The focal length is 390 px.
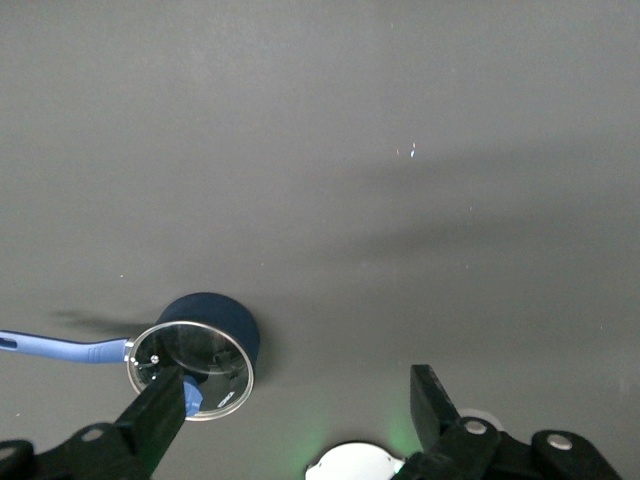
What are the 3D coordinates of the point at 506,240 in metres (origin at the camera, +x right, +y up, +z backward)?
(0.253, 0.005, -0.532)

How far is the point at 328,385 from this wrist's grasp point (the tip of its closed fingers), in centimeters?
50.3

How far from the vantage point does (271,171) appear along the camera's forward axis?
0.502 m

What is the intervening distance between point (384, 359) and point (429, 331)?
3.34 inches

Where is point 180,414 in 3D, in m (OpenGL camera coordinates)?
(-0.055, -0.065, -0.148)

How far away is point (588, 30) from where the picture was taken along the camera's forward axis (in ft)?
1.419

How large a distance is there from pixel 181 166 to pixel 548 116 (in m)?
0.463

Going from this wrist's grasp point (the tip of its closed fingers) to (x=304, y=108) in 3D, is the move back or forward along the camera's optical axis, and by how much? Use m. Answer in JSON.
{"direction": "forward", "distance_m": 0.307}

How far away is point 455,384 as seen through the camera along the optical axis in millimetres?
631

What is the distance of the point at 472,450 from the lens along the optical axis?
96 millimetres

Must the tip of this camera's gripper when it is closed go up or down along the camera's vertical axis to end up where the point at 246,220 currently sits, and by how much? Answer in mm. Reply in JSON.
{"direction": "up", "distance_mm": 95}

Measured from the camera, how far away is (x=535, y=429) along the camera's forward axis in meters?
0.665

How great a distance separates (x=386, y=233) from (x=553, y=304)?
0.910 ft

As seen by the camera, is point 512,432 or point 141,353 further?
point 512,432

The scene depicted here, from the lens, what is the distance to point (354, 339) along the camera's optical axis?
0.600 m

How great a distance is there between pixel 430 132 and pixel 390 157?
0.187 feet

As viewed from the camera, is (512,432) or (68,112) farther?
(512,432)

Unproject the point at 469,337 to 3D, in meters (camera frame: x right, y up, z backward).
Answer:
(0.225, -0.144, -0.595)

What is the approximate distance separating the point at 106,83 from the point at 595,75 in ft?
1.907

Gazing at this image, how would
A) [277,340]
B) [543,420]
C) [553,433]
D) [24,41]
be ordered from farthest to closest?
[543,420]
[277,340]
[24,41]
[553,433]

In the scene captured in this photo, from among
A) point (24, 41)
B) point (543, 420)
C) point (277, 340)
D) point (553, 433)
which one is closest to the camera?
point (553, 433)

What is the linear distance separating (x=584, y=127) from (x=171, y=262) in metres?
0.572

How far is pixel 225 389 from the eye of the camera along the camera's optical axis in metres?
0.556

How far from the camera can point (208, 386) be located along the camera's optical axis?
561 mm

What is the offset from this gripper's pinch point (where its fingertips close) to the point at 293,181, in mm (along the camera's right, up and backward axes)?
(-28, 144, -343)

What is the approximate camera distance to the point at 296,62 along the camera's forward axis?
45.1 centimetres

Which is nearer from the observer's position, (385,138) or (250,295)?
(385,138)
